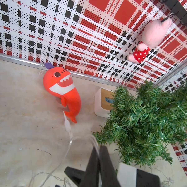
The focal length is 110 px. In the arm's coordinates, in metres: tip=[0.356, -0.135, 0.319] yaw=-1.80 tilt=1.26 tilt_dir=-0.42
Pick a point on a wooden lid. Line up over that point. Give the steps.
Wooden lid: pixel (103, 102)
Spot straight below the gripper: (43, 180)
Error right in the picture ≈ 0.160 m
Error up in the picture ≈ 0.271 m
Picture right, in the arm's axes = (cos(yaw), sin(yaw)) = (cos(-1.80), sin(-1.80)) = (-0.227, -0.974)
Picture up, in the arm's axes = (-sin(yaw), cos(yaw)) = (0.974, -0.227)
Move = error right × picture right + error up × picture up = 0.160 × (-0.227, -0.974) + 0.271 × (0.974, -0.227) = (0.228, -0.217) m
Goal = tip + move = (0.356, -0.135) + (0.228, -0.217) = (0.584, -0.352) m
Distance to move = √(0.228² + (-0.217)²) = 0.315 m
Lined up before moving (within 0.02 m)? 0.315 ≥ 0.02, so no
